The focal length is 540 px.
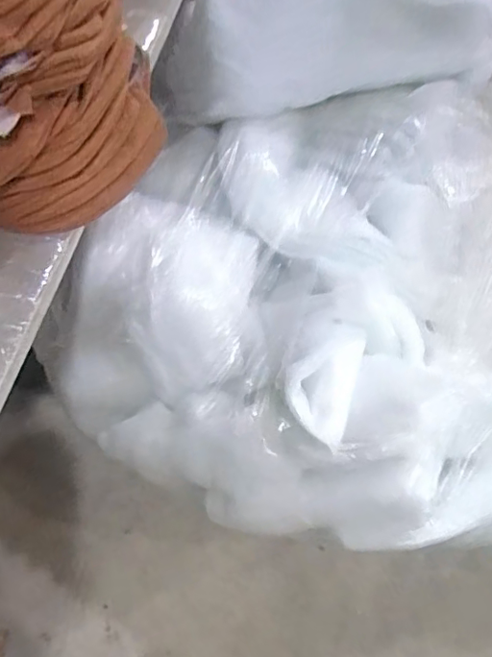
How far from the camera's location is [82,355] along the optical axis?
0.798m

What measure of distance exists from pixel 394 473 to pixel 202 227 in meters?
0.438

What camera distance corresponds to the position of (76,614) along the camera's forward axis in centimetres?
102.5

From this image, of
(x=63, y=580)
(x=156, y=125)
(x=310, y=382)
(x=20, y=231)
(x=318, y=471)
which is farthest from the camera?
(x=63, y=580)

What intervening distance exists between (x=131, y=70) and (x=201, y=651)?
974 mm

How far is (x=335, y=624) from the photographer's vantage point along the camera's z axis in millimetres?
1036

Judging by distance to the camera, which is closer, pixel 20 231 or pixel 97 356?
pixel 20 231

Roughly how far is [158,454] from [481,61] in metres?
0.832

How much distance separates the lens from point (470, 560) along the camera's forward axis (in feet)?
3.423

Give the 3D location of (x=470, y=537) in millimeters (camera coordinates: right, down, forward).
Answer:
(347, 324, 870)

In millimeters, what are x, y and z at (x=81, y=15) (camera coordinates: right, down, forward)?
(-127, -242, 408)

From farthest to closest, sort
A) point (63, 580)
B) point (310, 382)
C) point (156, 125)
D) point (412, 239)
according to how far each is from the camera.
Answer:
point (63, 580)
point (412, 239)
point (310, 382)
point (156, 125)

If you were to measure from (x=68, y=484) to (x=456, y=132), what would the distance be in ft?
3.232

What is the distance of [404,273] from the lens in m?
0.838

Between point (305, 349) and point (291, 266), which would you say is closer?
point (305, 349)

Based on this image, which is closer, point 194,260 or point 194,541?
point 194,260

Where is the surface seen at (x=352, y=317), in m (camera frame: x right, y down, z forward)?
(0.142, -0.015, 0.737)

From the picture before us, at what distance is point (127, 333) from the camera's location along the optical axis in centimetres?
75.2

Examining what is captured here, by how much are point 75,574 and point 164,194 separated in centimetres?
75.4

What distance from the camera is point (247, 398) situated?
763 millimetres

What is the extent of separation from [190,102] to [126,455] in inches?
24.20

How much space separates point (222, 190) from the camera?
0.795 meters

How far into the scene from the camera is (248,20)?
797mm
